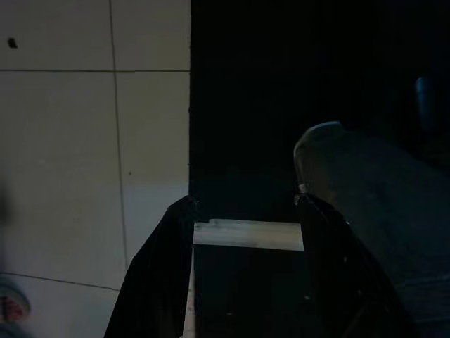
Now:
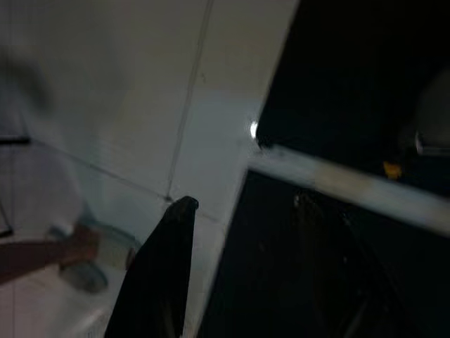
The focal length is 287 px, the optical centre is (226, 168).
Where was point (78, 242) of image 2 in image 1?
out of view
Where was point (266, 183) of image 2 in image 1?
[214, 254]
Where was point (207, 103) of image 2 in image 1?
[139, 196]
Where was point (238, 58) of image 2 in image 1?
[155, 152]
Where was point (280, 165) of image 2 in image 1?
[220, 235]
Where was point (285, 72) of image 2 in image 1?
[198, 155]
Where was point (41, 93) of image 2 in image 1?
out of view
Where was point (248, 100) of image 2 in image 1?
[174, 185]
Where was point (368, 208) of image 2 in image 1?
hidden
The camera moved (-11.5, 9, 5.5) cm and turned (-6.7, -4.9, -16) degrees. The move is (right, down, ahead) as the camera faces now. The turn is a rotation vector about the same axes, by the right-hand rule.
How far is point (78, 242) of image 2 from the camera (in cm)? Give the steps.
Same point in image 1: out of view, so can't triangulate
Depth by eye ≈ 94.0 cm
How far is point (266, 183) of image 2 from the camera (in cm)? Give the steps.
Same point in image 1: (214, 254)
Lens distortion: small
With the camera's turn undone = (214, 254) rotated by (6.7, 4.9, 16) degrees = (220, 216)
Parallax in x = 220 − 266 = -46 px
Pixels from centre = 220 − 226 = -6 px
Depth = (focal length × move right − pixels from centre × move ahead) ÷ parallax = (287 × (-11.5) − (-6) × 5.5) ÷ (-46) = (-3300.5 − (-33)) ÷ (-46) = -3267.5 ÷ (-46) = 71.0 cm
